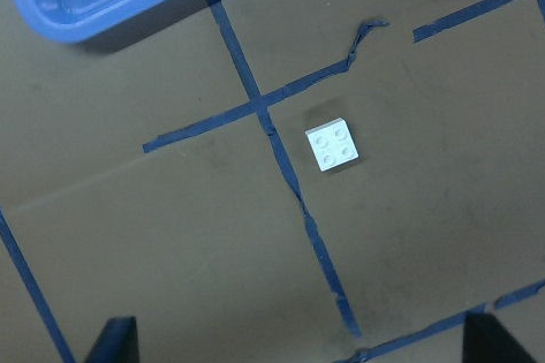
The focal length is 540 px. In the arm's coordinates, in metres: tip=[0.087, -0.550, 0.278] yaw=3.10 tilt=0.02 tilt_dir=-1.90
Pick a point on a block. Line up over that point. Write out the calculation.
Block: pixel (333, 146)
Spot straight below the gripper: (271, 173)
Offset right in the image ≈ 0.049 m
Offset up in the image ≈ 0.024 m
Image right, in the arm's axes = (cos(yaw), sin(yaw)) = (cos(3.10), sin(3.10)) = (-0.999, 0.042)
Image up, in the arm's axes = (-sin(yaw), cos(yaw)) = (-0.042, -0.999)
Move = offset right × image right + offset up × image up = 0.049 × (-0.999, 0.042) + 0.024 × (-0.042, -0.999) = (-0.050, -0.022) m
Target = tip + move = (0.087, -0.550) + (-0.050, -0.022) = (0.037, -0.572) m
Distance to move = √((-0.050)² + (-0.022)²) = 0.055 m
Lined up before the move (within 0.02 m)? 0.055 ≥ 0.02, so no
